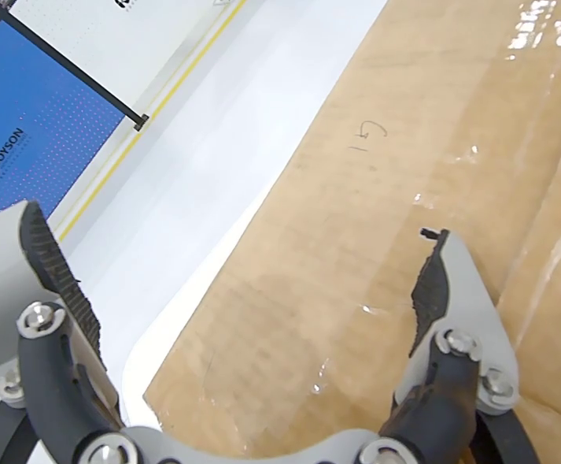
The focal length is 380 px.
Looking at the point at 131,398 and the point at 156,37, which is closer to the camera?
the point at 131,398

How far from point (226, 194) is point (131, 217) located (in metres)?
0.742

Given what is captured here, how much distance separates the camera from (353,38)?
1685 mm

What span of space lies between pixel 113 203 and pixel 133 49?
1.114 m

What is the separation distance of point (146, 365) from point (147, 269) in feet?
4.577

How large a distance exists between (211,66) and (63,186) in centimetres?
136.9

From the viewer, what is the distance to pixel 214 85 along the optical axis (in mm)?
2280

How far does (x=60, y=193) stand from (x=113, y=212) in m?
0.667

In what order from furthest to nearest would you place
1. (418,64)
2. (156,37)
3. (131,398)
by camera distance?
1. (156,37)
2. (131,398)
3. (418,64)

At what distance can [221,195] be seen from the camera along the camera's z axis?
169.0 centimetres

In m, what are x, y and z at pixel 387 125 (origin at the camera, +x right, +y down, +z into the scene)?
(0.049, -0.049, 0.176)

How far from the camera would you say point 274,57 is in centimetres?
200.7

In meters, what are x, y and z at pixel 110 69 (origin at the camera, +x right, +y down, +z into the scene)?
(-1.175, -1.126, 2.456)

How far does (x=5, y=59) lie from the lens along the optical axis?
206.8 centimetres

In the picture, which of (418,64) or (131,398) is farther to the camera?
(131,398)

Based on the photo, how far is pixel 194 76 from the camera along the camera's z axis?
8.337ft

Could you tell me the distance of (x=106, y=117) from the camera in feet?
8.429

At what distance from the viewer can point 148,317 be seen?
1.577m

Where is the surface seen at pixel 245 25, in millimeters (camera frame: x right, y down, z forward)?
(-228, -1386, 2455)

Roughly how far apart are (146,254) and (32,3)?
5.661 feet

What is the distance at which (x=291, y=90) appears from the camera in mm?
1769

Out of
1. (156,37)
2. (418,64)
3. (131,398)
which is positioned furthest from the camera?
(156,37)
